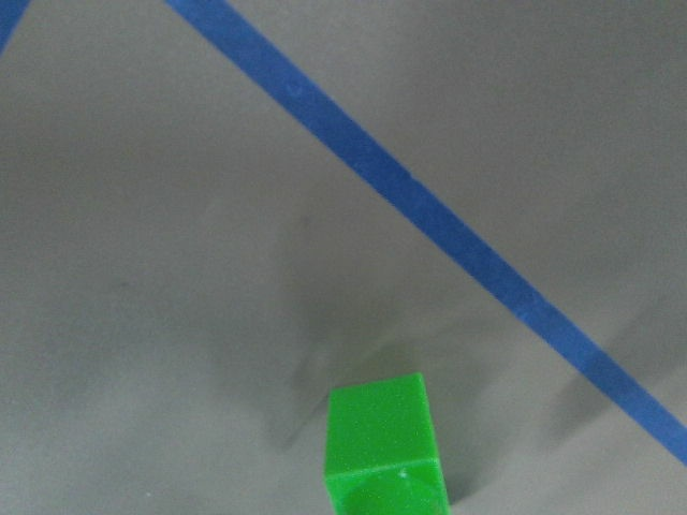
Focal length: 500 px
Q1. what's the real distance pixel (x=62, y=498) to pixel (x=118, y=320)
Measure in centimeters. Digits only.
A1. 8.9

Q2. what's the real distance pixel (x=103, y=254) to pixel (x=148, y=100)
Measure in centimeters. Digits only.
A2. 5.1

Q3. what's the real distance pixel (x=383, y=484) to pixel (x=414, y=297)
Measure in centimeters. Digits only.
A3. 5.5

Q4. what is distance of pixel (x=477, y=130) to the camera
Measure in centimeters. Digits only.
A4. 13.6

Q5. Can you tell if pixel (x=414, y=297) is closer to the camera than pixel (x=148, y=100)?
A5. no

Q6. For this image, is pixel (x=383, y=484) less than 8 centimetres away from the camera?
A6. no

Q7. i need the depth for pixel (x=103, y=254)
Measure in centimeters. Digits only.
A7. 15.3

